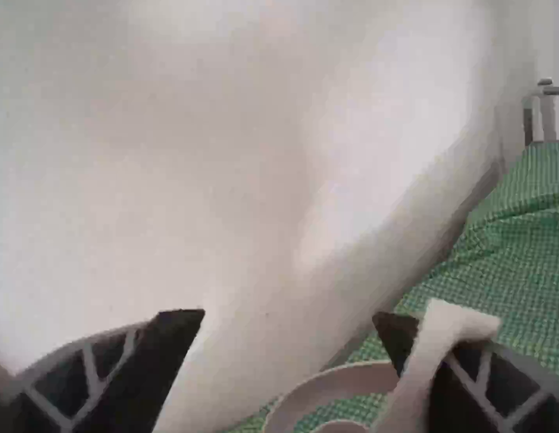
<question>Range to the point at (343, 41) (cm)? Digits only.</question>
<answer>32.2</answer>
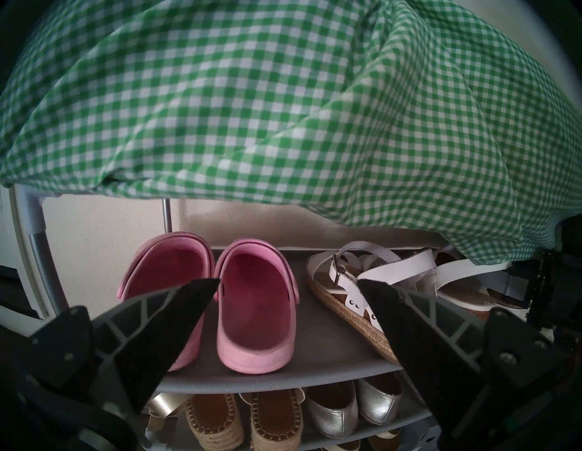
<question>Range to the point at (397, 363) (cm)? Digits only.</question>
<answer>19.4</answer>
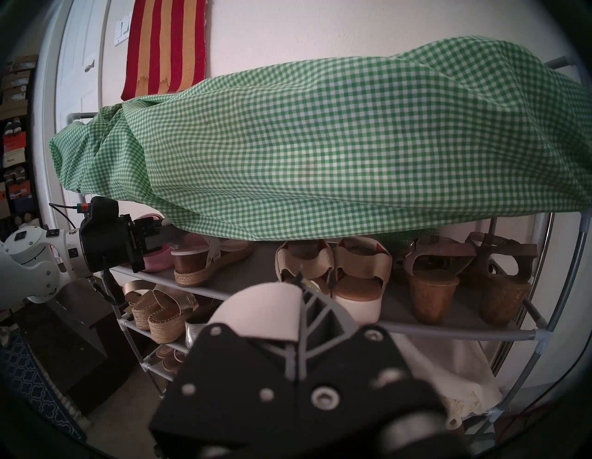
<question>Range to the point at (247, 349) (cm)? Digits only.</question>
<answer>6.9</answer>
